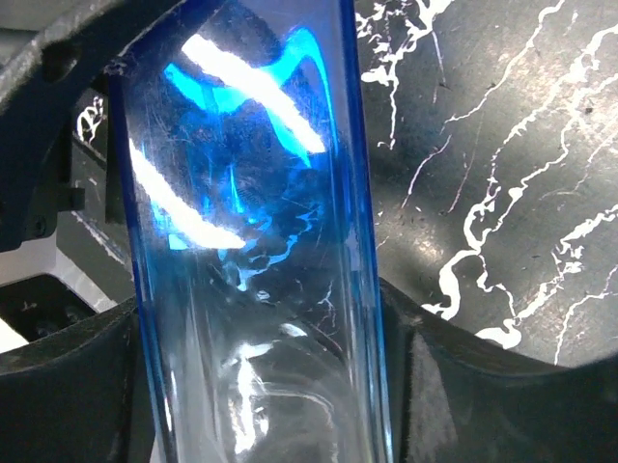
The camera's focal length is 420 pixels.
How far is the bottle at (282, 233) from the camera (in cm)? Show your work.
Real size: about 5.8 cm
Edges: (132, 247), (372, 225)
Size in pixels = sqrt((372 - 132)^2 + (247 - 225)^2) = 241 px
Distance from the camera = focal length * real size / size in pixels = 420 * 5.8 / 241 = 10.1 cm
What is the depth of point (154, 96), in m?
0.094
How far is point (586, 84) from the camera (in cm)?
22.1
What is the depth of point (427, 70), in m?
0.255
